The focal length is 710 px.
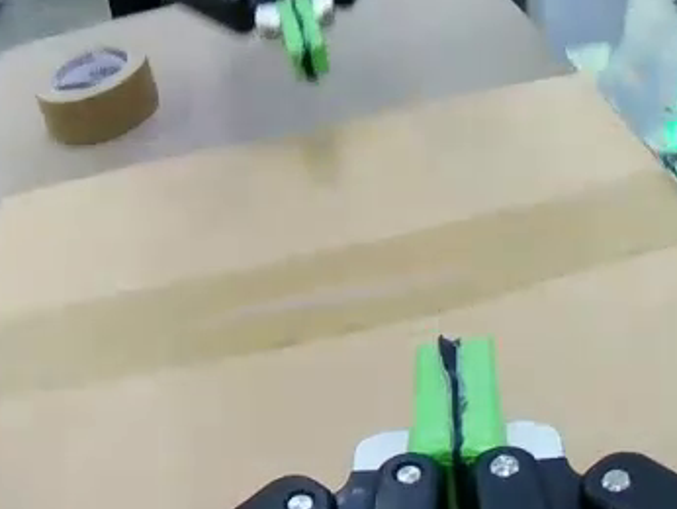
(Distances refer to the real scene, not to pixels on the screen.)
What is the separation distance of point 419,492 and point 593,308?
196 millimetres

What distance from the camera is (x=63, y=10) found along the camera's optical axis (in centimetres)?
330.0

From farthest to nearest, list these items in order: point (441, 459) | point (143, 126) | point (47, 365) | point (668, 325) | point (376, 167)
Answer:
1. point (143, 126)
2. point (376, 167)
3. point (47, 365)
4. point (668, 325)
5. point (441, 459)

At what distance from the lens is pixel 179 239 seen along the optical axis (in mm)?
339

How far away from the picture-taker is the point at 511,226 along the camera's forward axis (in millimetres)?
318

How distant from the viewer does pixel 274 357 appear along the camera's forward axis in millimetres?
284

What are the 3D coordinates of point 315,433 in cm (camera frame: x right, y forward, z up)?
(-0.9, 25.8, -6.6)

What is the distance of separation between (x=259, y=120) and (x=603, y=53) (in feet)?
1.703

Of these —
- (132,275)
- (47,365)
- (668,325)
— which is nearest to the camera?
(668,325)

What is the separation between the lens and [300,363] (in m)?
0.281

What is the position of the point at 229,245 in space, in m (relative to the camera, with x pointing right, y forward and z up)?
(-0.051, 0.332, 0.004)

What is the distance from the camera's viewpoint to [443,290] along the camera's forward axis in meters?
0.297

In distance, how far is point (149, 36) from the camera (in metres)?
0.741

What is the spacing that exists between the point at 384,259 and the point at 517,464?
212 millimetres

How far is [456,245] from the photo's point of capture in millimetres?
314

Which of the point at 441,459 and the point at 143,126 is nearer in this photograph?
the point at 441,459

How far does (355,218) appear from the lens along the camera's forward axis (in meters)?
0.335

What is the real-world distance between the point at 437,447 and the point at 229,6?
0.272 metres

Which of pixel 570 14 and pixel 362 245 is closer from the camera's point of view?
pixel 362 245

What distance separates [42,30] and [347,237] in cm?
336.0

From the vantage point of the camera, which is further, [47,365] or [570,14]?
[570,14]

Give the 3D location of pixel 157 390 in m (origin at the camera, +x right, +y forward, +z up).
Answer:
(-0.074, 0.279, -0.056)

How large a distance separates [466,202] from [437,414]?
0.220m
